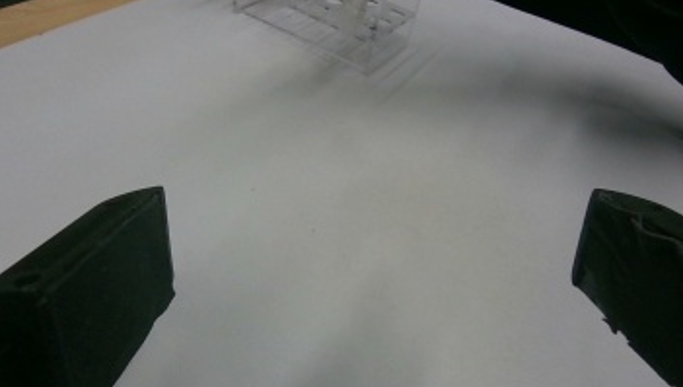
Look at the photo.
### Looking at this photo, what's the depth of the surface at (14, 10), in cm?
approx. 38.7 centimeters

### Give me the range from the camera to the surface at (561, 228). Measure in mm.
approx. 279 millimeters

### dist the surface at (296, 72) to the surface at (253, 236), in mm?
approx. 169 millimeters

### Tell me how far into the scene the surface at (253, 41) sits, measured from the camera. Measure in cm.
approx. 37.4 centimeters

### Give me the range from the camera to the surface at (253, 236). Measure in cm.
approx. 23.9 centimeters

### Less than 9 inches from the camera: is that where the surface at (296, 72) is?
nope

